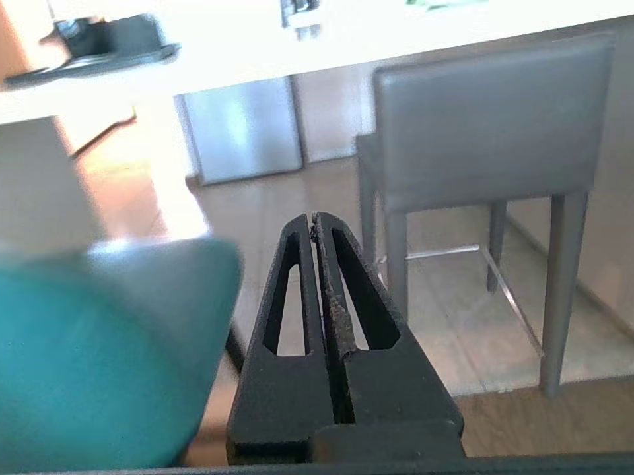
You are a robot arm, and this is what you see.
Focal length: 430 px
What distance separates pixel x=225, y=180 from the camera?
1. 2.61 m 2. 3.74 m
1

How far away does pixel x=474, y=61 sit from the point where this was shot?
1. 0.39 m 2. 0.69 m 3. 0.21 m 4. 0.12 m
2

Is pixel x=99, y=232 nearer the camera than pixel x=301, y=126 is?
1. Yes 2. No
1

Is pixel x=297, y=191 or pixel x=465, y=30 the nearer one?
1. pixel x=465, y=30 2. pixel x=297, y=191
1

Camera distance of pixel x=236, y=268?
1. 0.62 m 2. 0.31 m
1

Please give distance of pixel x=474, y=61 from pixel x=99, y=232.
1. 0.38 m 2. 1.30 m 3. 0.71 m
2

